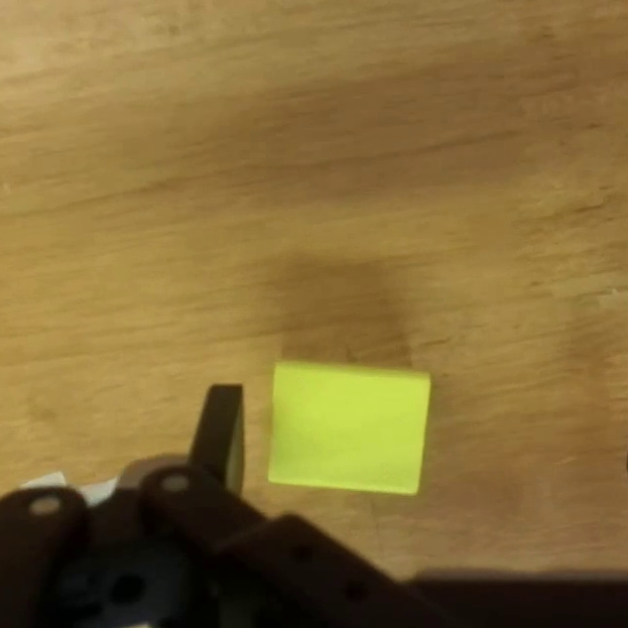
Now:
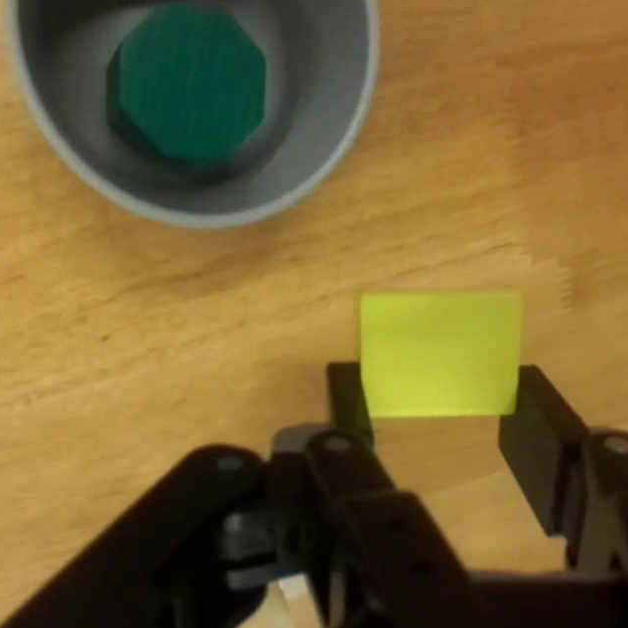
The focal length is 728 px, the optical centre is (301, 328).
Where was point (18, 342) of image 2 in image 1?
out of view
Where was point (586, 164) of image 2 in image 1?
out of view
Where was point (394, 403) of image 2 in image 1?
moved
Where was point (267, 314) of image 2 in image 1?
out of view
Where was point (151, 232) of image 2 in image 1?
out of view
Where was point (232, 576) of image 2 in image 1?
on the gripper
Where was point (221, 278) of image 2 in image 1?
out of view
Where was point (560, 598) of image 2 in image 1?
on the gripper
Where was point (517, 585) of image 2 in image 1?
on the gripper
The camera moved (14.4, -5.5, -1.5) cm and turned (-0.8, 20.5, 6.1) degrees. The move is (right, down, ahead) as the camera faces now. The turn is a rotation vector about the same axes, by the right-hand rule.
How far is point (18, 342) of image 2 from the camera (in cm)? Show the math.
Match in image 1: out of view, so can't triangulate
Depth ≈ 22.3 cm
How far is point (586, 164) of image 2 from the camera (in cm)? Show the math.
Match in image 1: out of view, so can't triangulate
Depth ≈ 27.7 cm
